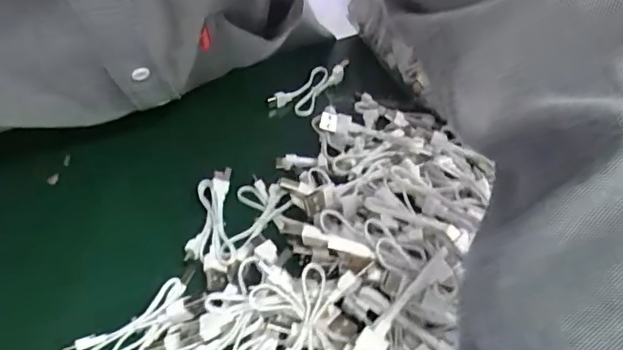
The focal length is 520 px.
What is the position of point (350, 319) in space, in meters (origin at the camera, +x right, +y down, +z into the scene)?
(0.021, 0.078, 0.280)

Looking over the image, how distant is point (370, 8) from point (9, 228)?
0.331 m

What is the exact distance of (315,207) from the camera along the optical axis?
312 mm

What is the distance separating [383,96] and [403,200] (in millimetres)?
153

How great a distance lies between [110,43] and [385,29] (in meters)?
0.231

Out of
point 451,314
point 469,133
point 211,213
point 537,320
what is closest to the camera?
point 537,320

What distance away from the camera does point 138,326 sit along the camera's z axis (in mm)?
278

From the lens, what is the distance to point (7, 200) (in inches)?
14.70

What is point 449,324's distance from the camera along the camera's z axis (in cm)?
26.9

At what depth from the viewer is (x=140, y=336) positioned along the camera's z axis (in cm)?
27.9

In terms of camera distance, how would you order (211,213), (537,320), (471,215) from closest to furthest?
(537,320), (471,215), (211,213)

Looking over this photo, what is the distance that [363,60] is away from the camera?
0.468 m

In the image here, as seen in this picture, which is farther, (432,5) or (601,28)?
(432,5)

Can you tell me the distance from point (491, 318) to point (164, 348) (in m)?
0.183

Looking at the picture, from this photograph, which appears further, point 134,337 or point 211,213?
point 211,213

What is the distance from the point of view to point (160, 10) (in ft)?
0.928

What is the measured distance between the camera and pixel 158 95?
351 mm

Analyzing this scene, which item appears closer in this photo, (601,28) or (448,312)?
(601,28)

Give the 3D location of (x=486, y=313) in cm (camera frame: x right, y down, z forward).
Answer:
(5.5, 4.3, 16.3)

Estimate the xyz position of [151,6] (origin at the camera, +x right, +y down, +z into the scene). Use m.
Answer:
(-0.086, -0.090, 0.277)

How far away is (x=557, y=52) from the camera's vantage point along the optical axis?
15.5cm

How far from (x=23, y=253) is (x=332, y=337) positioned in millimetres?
243

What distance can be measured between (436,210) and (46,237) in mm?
281
